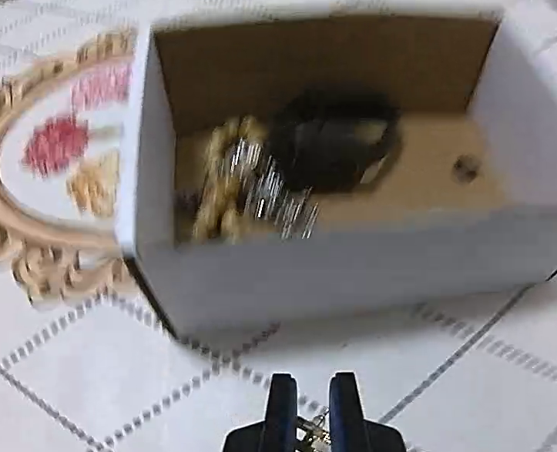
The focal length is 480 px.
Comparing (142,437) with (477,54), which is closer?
(142,437)

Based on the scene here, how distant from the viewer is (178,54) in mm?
207

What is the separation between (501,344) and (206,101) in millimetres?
183

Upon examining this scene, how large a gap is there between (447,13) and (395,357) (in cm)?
16.5

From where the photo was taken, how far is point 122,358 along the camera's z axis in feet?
0.61

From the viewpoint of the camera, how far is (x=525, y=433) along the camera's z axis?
16.4 centimetres

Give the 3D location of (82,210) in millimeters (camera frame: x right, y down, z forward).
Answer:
(-100, -9, 227)

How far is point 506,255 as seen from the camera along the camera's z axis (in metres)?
0.17

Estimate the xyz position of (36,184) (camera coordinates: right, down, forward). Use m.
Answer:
(-0.134, -0.025, 0.237)

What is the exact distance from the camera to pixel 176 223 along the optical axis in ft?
0.70

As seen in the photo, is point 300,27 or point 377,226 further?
point 300,27

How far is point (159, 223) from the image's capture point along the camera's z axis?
0.582ft

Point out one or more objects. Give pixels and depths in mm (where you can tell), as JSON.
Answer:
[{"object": "ornate gold-framed tray", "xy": [12, 172], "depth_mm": 243}, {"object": "white quilted counter", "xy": [35, 433], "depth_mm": 166}, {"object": "gold chain", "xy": [224, 179]}]

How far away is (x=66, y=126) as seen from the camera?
261 mm

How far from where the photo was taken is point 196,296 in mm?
156

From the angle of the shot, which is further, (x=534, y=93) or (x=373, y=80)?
(x=373, y=80)

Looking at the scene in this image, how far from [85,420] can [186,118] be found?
0.15 metres

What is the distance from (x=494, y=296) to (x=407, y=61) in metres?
0.13
